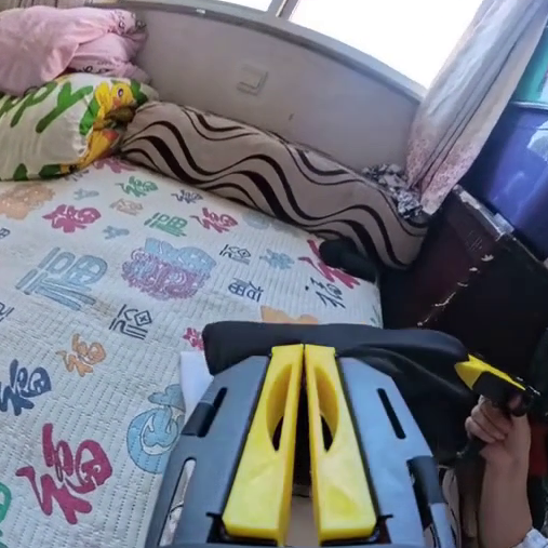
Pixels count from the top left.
Estimate the camera's range to the surface at [155, 294]. [inches] Answer: 22.4
Which has the larger depth value, the surface at [370, 250] or the surface at [531, 291]? Answer: surface at [370, 250]
Guess how far the surface at [491, 109] is from the lens. [inches] Answer: 30.4
Tell me the distance from the camera to the surface at [97, 200]. [inches] Answer: 29.6
How far is the surface at [64, 253] from where the picture was taken? [inches] Answer: 22.1
Please tell me the depth of the surface at [263, 465] as seen from the camera. [inches] Answer: 2.6
